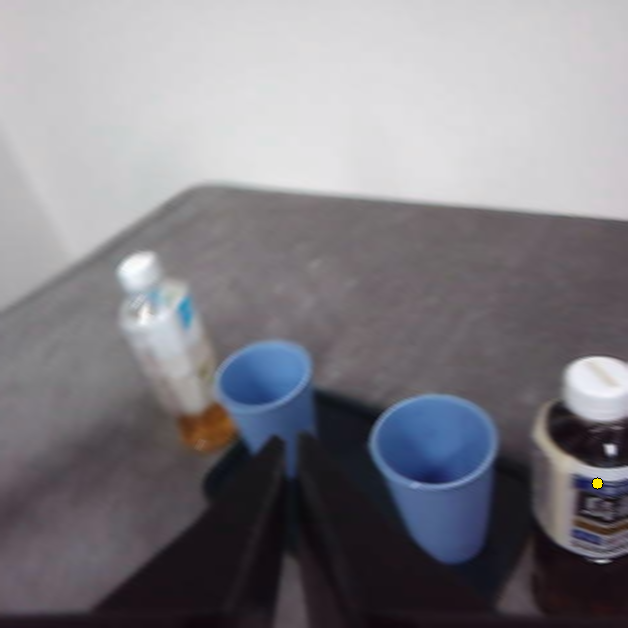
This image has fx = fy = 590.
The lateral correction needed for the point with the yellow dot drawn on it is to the right.
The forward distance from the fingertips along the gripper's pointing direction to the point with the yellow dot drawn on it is 0.141 m.
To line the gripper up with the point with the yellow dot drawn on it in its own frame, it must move 0.115 m down.
